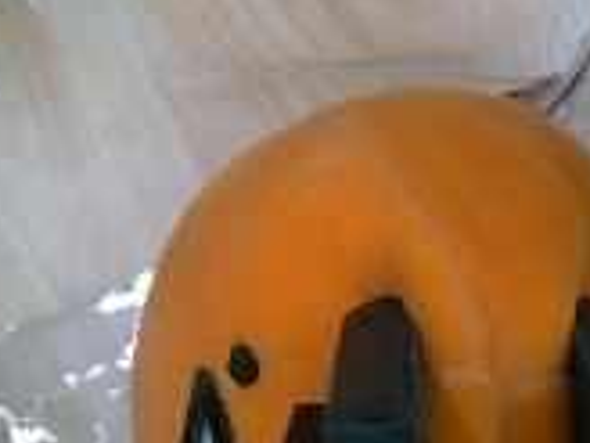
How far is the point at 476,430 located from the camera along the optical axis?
0.081m

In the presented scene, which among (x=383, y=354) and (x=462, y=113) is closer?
(x=383, y=354)

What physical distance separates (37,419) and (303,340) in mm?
159

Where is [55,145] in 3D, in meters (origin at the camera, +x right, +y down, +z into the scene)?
(-0.071, -0.022, 0.255)

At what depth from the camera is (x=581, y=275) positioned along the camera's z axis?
95mm

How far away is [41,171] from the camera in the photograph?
10.01 inches

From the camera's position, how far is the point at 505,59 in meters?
0.243

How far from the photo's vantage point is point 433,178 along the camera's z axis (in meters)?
0.096

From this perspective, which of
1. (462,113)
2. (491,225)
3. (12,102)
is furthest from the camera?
(12,102)

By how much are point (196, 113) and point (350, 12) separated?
57mm

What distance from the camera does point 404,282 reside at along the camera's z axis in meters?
0.092

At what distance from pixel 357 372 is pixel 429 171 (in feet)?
0.098

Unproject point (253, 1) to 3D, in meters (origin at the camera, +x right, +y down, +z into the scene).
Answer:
(-0.011, -0.067, 0.254)

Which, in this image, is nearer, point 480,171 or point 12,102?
point 480,171

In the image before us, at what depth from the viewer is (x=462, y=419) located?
3.22 inches

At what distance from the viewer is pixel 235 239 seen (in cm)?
12.3

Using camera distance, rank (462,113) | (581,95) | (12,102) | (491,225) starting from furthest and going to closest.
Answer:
(12,102) > (581,95) > (462,113) > (491,225)

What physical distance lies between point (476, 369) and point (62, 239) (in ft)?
0.624

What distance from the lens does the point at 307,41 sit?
250 mm

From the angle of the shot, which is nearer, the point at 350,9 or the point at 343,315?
the point at 343,315

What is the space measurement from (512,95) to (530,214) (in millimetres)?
158

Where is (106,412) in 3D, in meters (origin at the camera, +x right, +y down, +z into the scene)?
(-0.055, 0.057, 0.239)
